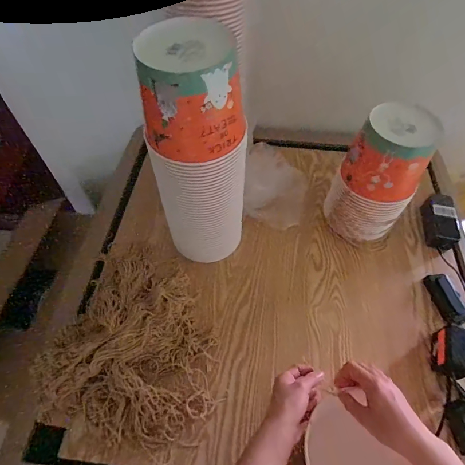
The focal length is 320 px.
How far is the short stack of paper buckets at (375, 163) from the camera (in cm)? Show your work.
Edge pixels: (417, 106), (346, 239)
True size ≈ 31.0 cm
Size in pixels = √((417 − 346)² + (239 − 106)²) = 151 px
Depth = focal length × true size ÷ size in pixels = 320 × 31.0 ÷ 151 = 65.7 cm
